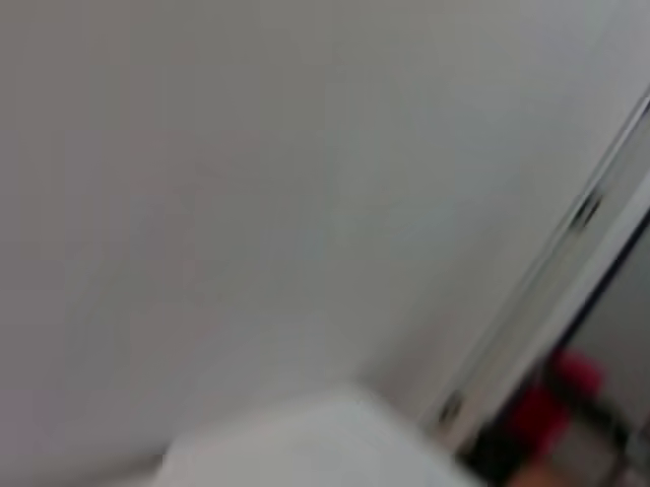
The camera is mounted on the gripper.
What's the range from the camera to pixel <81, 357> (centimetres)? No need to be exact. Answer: 39 cm
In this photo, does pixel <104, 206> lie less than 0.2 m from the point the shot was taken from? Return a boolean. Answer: false
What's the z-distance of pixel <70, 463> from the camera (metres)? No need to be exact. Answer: 0.44 m
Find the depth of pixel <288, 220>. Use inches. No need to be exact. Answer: 19 in
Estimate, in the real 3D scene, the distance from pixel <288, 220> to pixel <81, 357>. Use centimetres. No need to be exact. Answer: 18 cm
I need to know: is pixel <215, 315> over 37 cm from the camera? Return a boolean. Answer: true
